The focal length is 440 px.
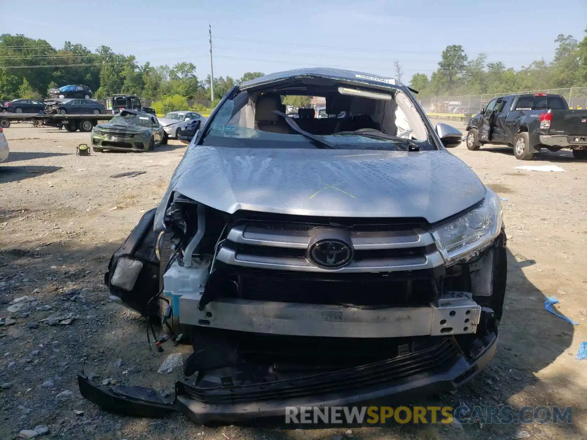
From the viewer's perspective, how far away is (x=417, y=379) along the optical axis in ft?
6.88

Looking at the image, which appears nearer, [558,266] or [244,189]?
[244,189]

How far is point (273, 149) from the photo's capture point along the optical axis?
297cm

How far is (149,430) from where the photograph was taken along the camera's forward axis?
7.35 ft

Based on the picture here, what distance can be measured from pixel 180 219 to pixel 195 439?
1.09m

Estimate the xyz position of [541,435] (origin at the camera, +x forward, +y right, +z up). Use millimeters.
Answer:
(2248, 1256, -1089)

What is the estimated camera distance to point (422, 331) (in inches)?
80.6

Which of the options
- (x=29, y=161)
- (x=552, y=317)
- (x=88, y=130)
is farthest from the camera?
(x=88, y=130)

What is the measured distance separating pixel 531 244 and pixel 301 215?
4.44 metres

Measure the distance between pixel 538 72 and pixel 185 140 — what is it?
79.8 meters

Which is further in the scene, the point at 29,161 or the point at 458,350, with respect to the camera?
the point at 29,161

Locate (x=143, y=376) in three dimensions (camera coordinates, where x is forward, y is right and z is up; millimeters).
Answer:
(2711, -915, -955)

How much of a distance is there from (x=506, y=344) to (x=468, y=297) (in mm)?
1284

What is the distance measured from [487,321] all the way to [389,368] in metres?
0.64

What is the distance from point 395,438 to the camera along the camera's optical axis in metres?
2.21

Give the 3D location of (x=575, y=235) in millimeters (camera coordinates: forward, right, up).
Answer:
(5734, 3640, -206)

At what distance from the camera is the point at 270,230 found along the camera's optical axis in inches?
80.3

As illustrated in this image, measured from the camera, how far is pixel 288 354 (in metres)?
2.22

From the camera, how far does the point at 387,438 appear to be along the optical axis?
221 cm

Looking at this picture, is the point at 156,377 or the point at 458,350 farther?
the point at 156,377

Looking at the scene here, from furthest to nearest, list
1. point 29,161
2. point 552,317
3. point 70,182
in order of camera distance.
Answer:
point 29,161, point 70,182, point 552,317

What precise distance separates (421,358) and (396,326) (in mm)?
254

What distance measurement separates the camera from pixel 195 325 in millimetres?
2082
